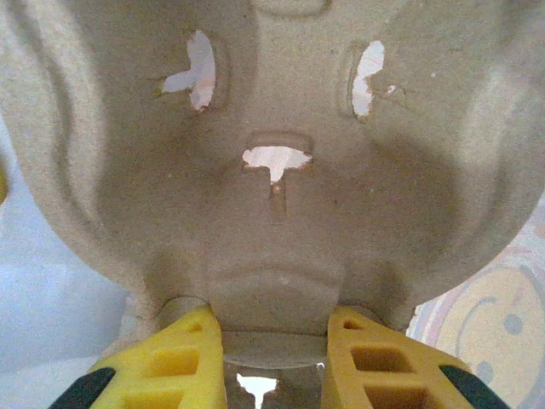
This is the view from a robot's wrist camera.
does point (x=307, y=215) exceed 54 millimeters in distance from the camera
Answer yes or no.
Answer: yes
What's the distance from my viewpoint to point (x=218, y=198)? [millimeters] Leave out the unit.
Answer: 101
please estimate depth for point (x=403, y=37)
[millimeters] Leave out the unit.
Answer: 82
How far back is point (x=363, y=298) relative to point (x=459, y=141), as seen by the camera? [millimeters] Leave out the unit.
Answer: 22
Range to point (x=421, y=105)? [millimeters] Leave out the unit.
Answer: 78
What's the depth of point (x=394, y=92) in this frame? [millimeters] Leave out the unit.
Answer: 87
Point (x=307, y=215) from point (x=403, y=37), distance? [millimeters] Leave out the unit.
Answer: 51
